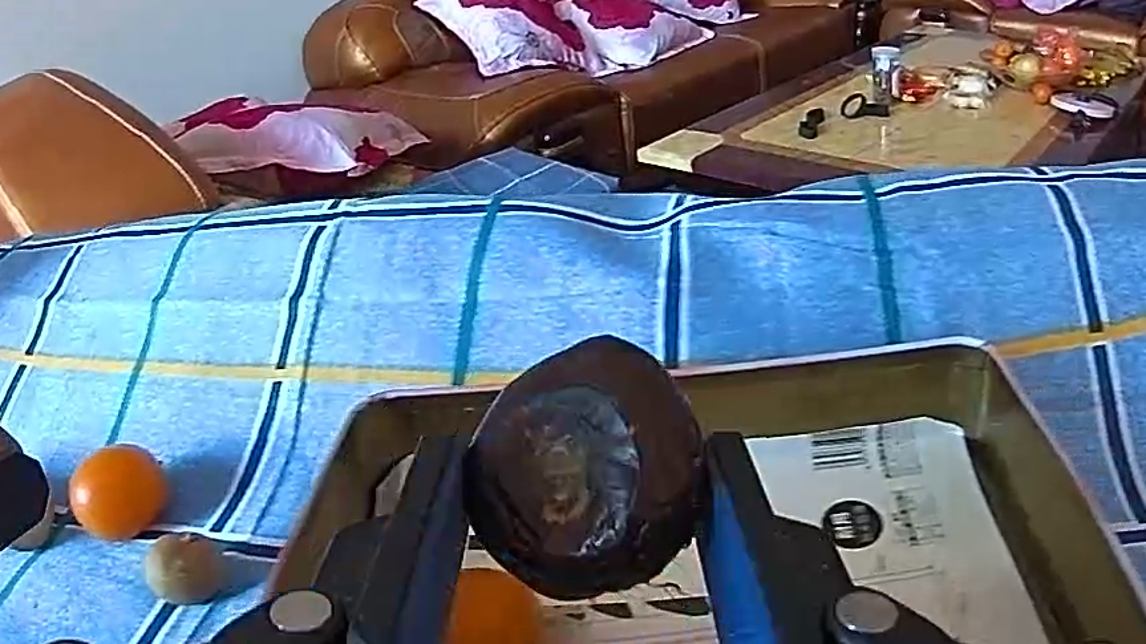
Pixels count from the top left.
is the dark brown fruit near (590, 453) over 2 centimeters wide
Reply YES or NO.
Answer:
YES
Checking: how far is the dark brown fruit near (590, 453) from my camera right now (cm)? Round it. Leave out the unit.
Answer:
11
